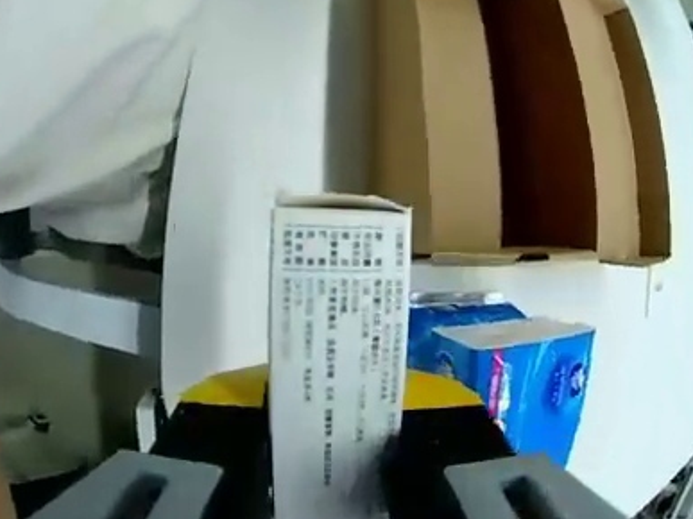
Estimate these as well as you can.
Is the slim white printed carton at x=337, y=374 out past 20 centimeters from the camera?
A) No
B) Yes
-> A)
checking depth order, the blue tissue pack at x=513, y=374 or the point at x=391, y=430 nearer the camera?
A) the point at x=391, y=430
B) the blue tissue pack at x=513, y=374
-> A)
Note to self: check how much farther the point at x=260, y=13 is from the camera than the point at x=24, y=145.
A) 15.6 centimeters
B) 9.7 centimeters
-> B)
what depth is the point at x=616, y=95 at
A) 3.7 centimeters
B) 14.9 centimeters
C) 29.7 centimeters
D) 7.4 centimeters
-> C)
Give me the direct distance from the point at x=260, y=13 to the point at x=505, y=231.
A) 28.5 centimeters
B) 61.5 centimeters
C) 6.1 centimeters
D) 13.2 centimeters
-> A)
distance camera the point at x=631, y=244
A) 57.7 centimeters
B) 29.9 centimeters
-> B)
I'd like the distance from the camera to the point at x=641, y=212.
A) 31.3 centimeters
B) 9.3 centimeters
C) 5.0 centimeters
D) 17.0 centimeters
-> A)
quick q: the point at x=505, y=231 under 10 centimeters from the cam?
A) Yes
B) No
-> B)
